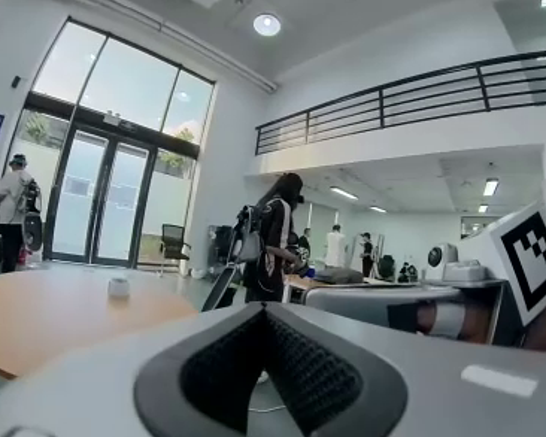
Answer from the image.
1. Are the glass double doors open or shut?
Shut.
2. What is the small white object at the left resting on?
The small white object is on the light wooden table.
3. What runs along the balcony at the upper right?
A black metal railing.
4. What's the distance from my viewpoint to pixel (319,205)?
6.9 m from the camera.
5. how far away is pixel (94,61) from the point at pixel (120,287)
Roughly 4.4 m.
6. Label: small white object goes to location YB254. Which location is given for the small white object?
The small white object goes to location YB254.
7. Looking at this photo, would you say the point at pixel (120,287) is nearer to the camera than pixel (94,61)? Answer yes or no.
Yes.
